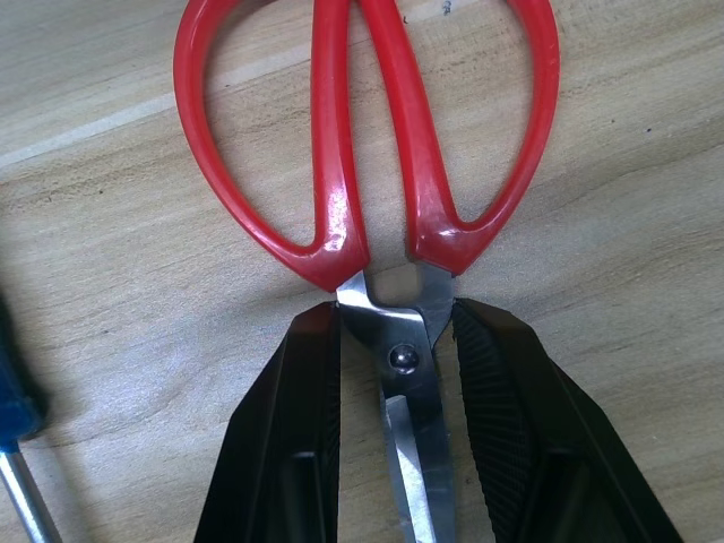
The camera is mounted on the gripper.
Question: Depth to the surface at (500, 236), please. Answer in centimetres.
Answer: 10 cm

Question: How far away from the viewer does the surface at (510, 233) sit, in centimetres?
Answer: 10 cm

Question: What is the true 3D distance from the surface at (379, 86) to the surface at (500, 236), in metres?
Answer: 0.05 m

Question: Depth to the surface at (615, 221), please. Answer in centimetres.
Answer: 10 cm

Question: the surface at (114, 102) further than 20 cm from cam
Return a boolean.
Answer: False

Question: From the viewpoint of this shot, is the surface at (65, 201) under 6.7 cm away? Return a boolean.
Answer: False

